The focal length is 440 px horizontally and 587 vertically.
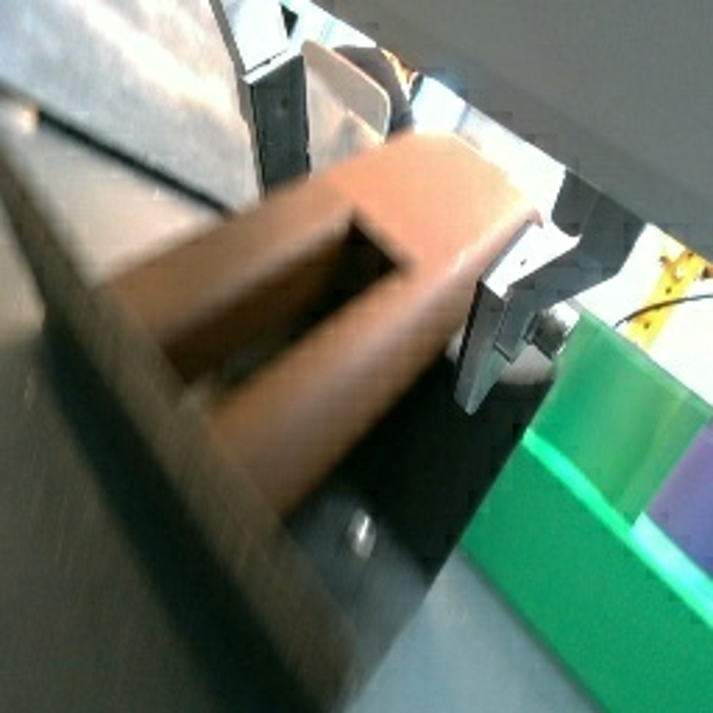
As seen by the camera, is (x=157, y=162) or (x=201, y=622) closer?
(x=201, y=622)

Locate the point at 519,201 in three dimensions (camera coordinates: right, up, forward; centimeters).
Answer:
(6.6, 4.5, 16.7)

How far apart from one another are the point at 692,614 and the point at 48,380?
0.224 m

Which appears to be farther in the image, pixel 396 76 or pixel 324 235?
pixel 396 76

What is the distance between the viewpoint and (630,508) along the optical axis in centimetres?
18.7

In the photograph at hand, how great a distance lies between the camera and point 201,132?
0.370m

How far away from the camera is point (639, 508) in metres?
0.186

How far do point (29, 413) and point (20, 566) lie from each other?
0.116 ft

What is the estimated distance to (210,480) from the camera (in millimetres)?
65

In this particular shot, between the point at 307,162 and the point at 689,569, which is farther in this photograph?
the point at 689,569

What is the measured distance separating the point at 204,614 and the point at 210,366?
4.8 centimetres

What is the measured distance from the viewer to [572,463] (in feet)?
0.691

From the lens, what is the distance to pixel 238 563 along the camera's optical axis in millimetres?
61

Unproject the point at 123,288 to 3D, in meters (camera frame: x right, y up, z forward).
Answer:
(-0.055, 0.012, 0.105)

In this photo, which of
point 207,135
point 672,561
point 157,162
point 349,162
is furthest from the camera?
point 207,135

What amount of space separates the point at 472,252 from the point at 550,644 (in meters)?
0.133

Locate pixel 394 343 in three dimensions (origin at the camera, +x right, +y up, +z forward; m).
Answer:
(0.012, 0.002, 0.115)

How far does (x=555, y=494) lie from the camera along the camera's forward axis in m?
0.186

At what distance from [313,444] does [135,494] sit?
0.047m

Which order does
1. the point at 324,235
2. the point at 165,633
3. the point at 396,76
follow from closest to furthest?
the point at 165,633
the point at 324,235
the point at 396,76

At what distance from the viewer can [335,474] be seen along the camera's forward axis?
0.161 m

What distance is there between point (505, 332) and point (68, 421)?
118mm

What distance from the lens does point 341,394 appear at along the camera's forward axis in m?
0.104
